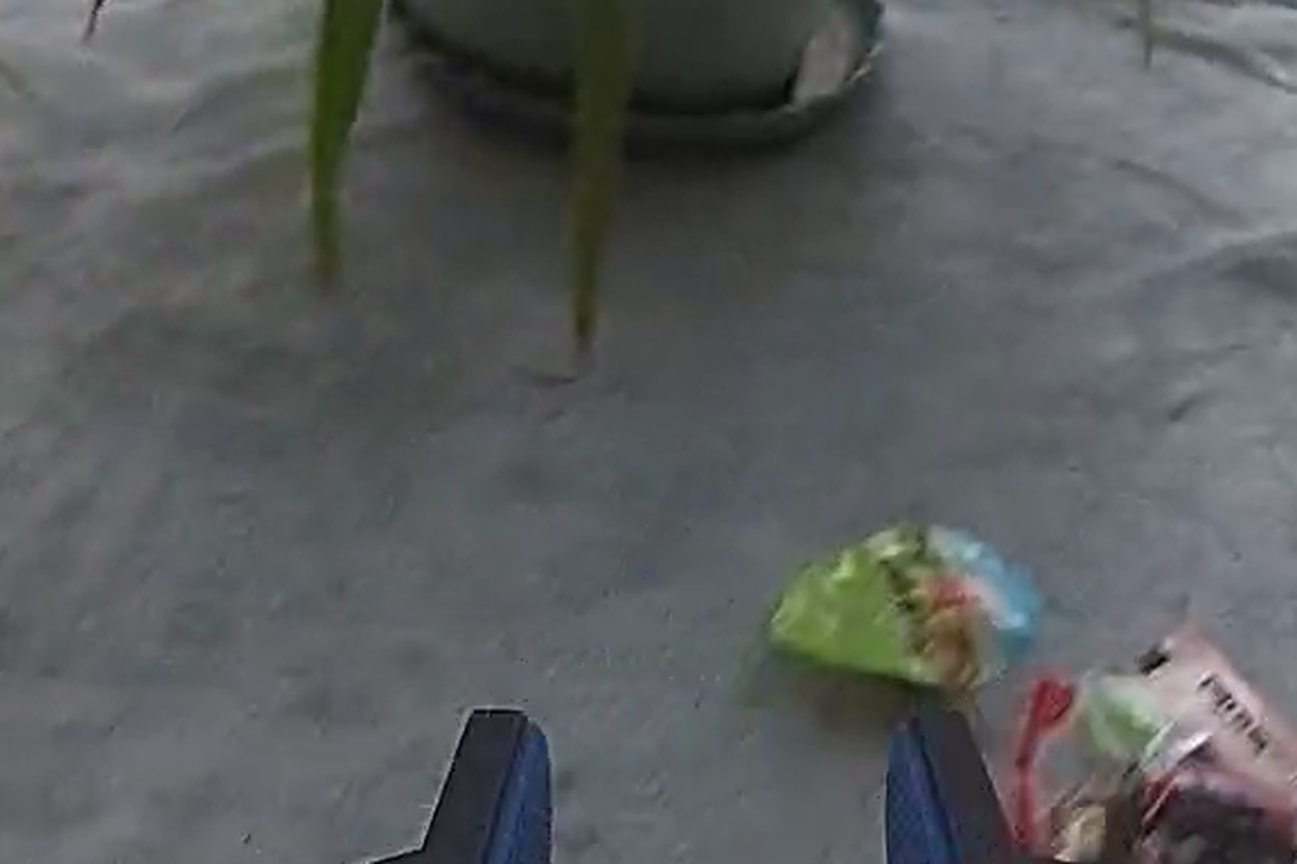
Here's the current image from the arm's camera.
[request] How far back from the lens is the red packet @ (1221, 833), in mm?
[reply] Looks like 223 mm.
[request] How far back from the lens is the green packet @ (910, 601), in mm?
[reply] Looks like 259 mm.
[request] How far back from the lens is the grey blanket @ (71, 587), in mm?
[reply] Looks like 243 mm.
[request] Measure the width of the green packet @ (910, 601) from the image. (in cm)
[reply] Roughly 5 cm.
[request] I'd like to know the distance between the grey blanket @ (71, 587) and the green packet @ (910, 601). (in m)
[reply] I'd say 0.16 m.
